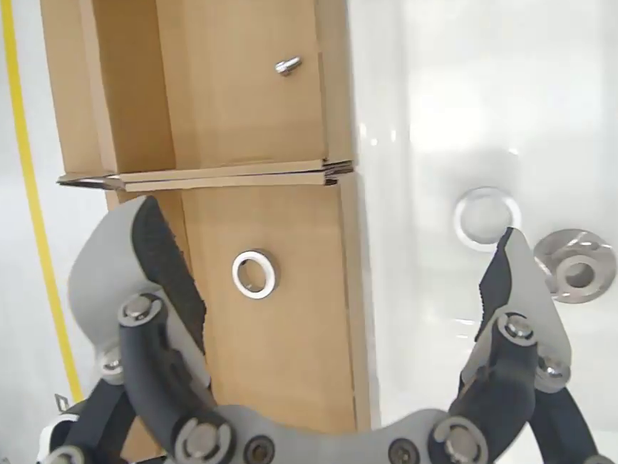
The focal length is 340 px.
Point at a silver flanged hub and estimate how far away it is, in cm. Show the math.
Pixel: (578, 261)
Edge pixels: (563, 229), (594, 298)
Apparent size = sqrt((594 - 563)**2 + (298 - 229)**2) = 76 px
True size ~ 5.2 cm
Depth = focal length * true size / apparent size = 340 * 5.2 / 76 = 23.3 cm
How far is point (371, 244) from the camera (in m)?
0.30
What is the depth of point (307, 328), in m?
0.35
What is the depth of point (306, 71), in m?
0.30
